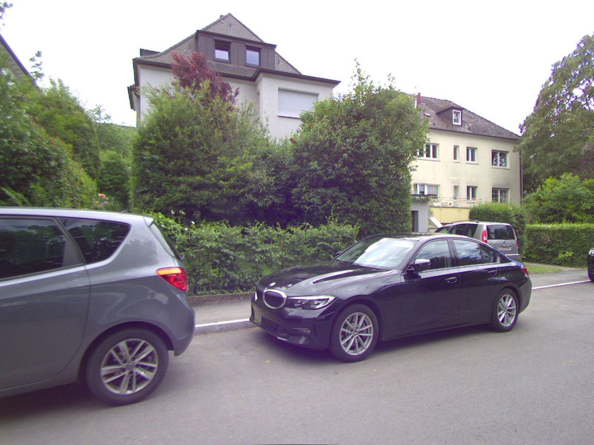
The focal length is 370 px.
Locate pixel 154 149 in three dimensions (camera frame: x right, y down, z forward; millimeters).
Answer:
(-4305, -2123, 11120)

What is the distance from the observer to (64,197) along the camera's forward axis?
669 cm

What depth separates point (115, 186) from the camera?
2471cm

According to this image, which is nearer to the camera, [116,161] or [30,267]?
[30,267]

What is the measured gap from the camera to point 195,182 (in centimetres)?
1116

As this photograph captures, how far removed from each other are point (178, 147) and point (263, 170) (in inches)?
109

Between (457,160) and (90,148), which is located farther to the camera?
(457,160)

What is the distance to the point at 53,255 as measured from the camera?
9.19 feet

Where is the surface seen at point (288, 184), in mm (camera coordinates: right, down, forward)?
(-296, -1274, 12733)

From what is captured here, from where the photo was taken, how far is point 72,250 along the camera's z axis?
2960 millimetres

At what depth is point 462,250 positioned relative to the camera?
620 cm

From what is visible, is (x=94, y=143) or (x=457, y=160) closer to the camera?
(x=94, y=143)

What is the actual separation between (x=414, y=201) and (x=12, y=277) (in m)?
15.9

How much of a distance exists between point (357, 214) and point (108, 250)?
9.83 m

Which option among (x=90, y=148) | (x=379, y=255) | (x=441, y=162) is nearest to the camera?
(x=379, y=255)

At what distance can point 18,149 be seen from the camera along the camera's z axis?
19.5ft

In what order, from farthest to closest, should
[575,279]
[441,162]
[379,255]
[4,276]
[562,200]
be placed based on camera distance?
[441,162], [562,200], [575,279], [379,255], [4,276]

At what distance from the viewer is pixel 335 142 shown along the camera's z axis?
11.4m

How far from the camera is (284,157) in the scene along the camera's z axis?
43.7 ft

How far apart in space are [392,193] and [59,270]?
36.8 ft

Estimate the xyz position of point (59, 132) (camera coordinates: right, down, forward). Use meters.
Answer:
(-4.99, -1.81, 7.71)

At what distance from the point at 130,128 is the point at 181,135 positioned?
1.59m

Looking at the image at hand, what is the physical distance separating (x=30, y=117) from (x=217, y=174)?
5.02 metres
